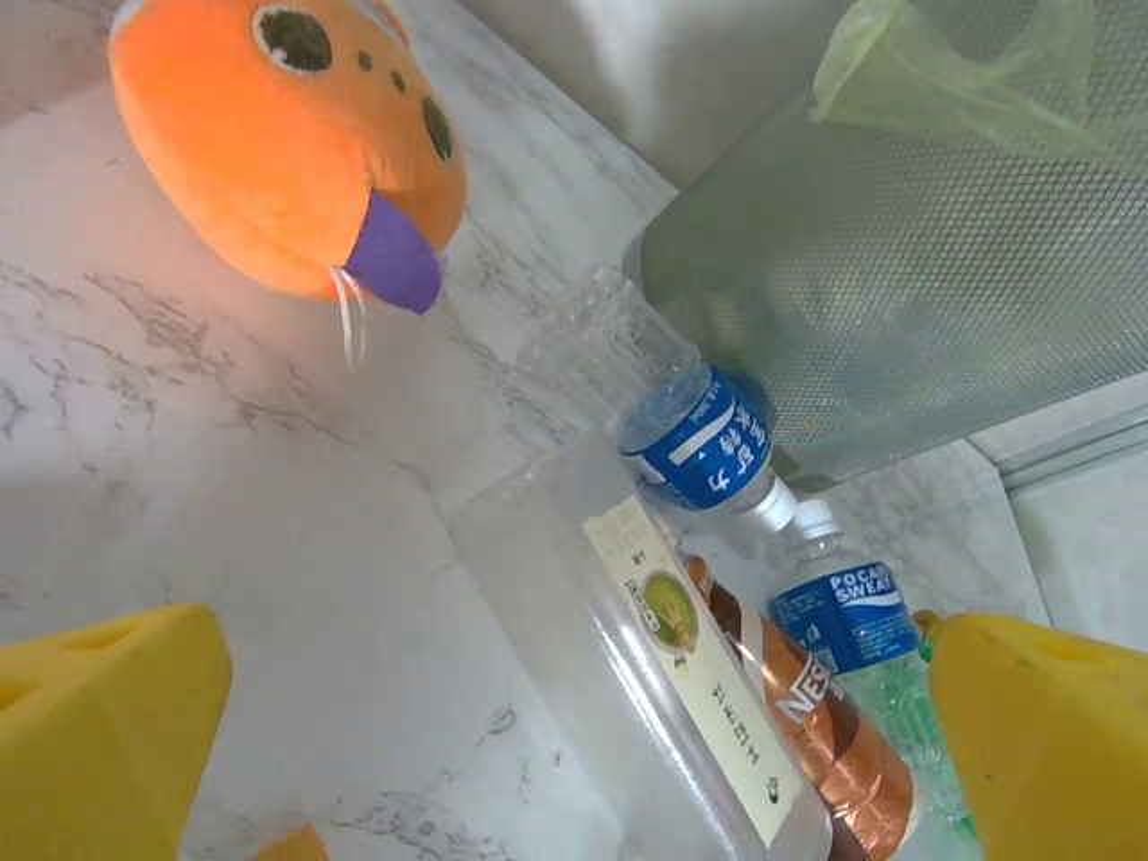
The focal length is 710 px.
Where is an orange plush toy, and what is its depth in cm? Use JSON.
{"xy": [289, 124], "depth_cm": 19.6}
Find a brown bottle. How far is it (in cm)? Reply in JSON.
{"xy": [847, 757], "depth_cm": 27.6}
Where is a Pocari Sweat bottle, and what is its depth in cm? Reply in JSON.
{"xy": [695, 440], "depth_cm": 32.2}
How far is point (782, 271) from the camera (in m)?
0.344
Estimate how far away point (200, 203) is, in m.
0.207
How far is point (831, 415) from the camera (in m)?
0.368
